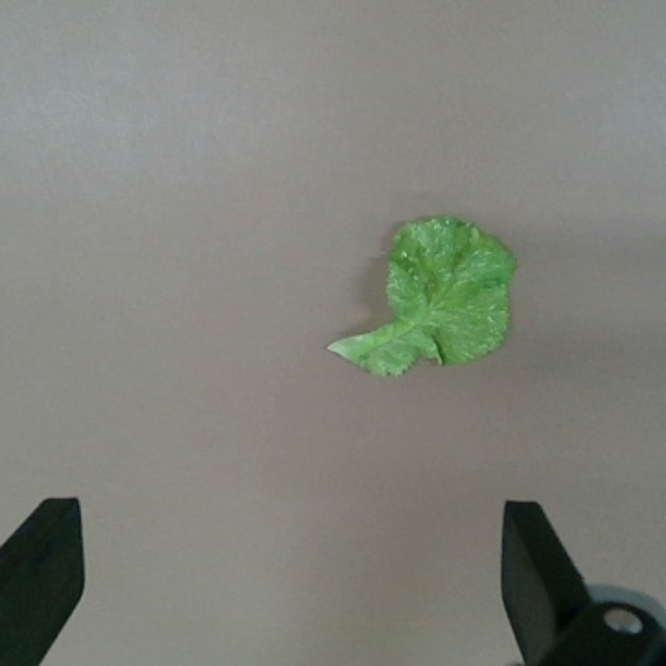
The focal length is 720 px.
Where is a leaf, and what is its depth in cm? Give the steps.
Pixel: (451, 273)
Endpoints: (397, 375), (482, 232)
Apparent size = sqrt((482 - 397)^2 + (375 - 232)^2) = 166 px
Actual size: about 14.3 cm
Depth = focal length * actual size / apparent size = 720 * 14.3 / 166 = 62.0 cm
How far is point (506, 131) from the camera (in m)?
0.600
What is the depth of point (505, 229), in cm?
61.3
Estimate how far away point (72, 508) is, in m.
0.153
